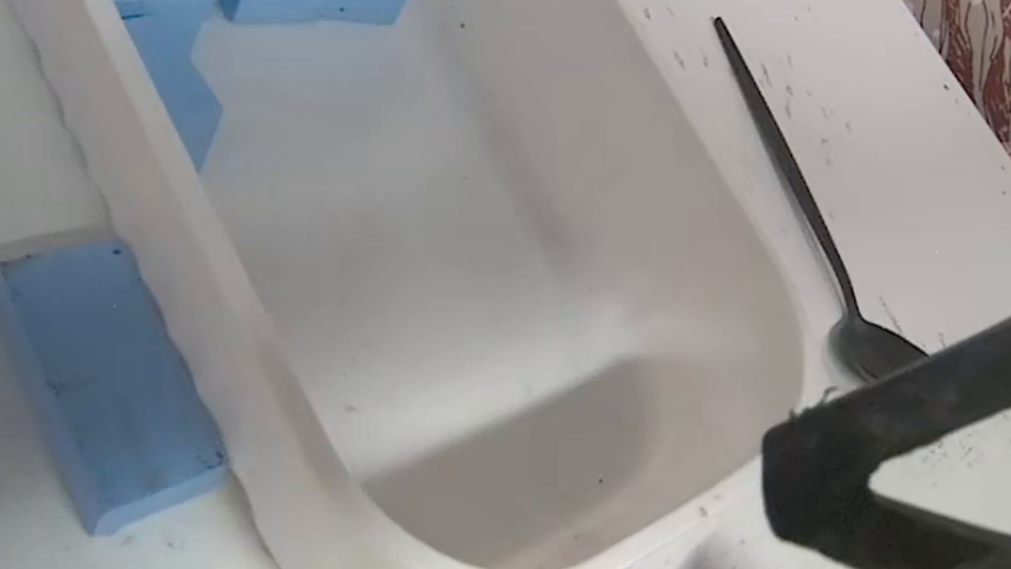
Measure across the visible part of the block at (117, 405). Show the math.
True size ≈ 6.3 cm
Opposite edges: (51, 251), (162, 508)
Size in the image = √((162 − 51)² + (508 − 251)²) = 280 px
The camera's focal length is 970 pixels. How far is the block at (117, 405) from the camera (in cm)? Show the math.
Depth = focal length × true size / size in the image = 970 × 6.3 / 280 = 21.8 cm
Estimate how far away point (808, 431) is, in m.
0.133
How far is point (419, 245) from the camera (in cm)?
30.4
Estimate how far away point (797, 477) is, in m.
0.135
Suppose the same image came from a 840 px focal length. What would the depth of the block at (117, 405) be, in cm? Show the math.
Depth = focal length × true size / size in the image = 840 × 6.3 / 280 = 18.9 cm
